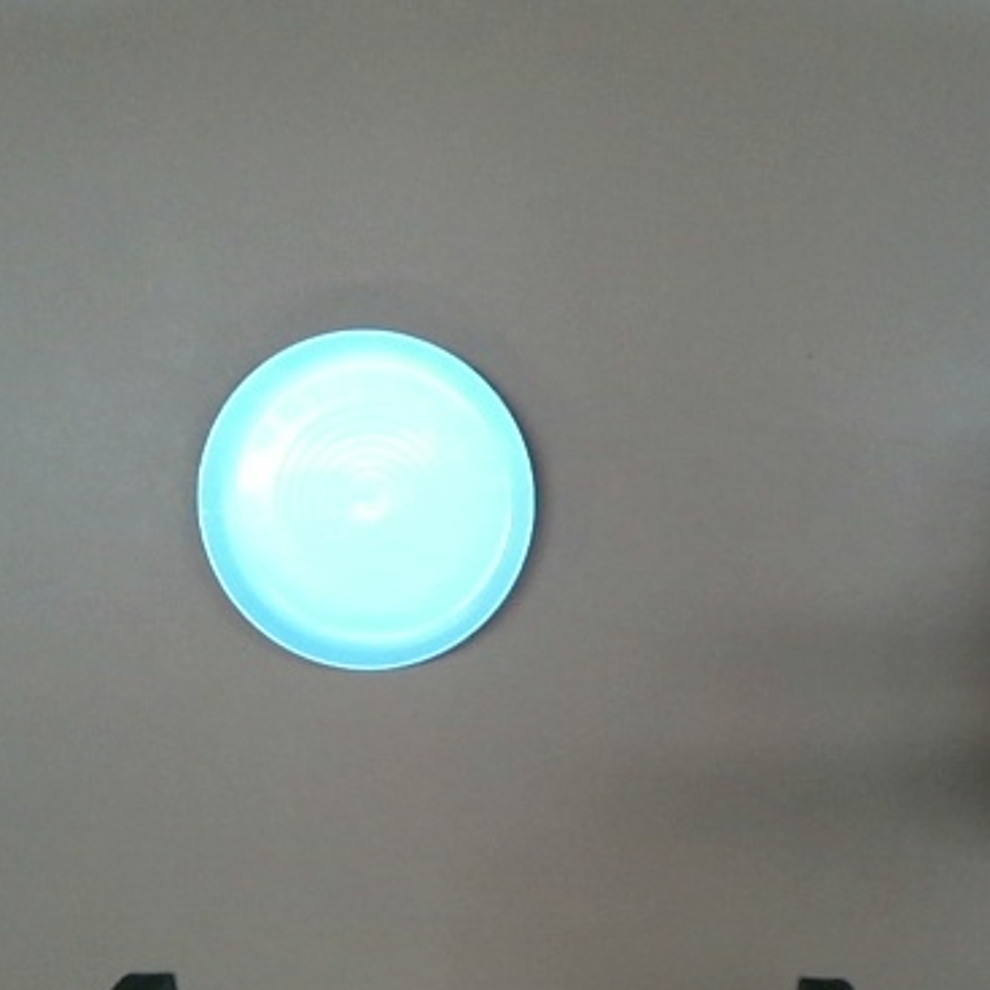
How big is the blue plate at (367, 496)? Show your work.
Physical size: about 18.5 cm
Edges: (367, 332), (367, 668)
Size in pixels = 668 - 332 = 336 px
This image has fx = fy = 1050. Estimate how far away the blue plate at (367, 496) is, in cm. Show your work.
Depth = focal length * physical size / size in pixels = 1050 * 18.5 / 336 = 57.8 cm
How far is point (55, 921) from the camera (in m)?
0.62
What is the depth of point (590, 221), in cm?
57.4
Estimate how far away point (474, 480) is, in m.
0.58
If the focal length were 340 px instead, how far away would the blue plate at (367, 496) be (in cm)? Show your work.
Depth = focal length * physical size / size in pixels = 340 * 18.5 / 336 = 18.7 cm
